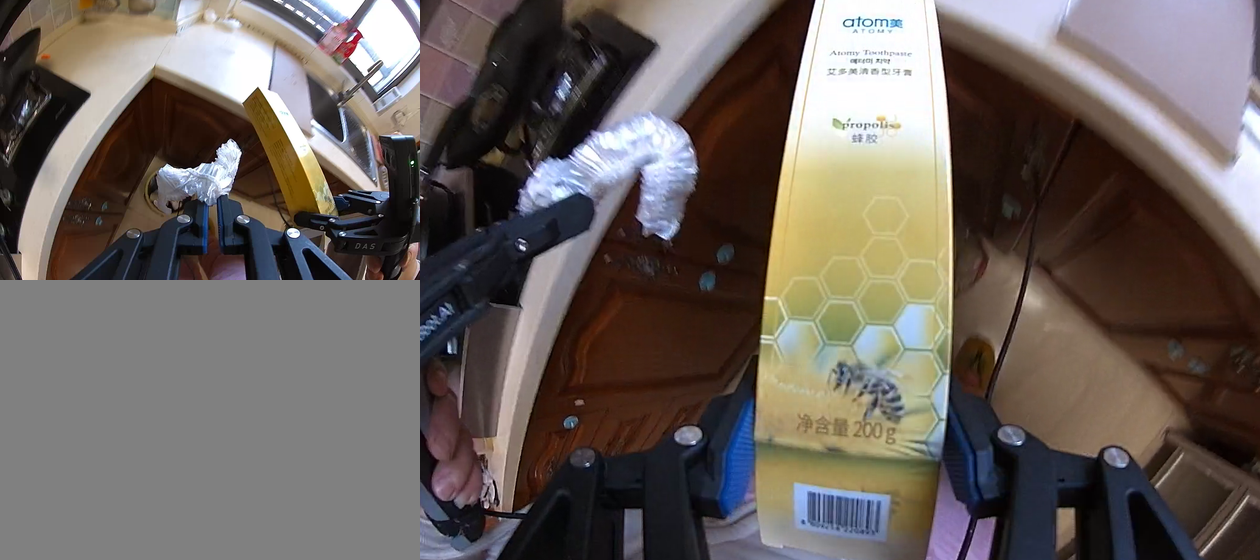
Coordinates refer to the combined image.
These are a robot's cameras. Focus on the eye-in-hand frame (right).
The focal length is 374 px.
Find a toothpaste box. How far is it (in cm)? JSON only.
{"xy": [859, 237], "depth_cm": 9.7}
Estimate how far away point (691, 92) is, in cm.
34.5
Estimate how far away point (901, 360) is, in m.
0.087
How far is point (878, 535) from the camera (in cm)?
7.9
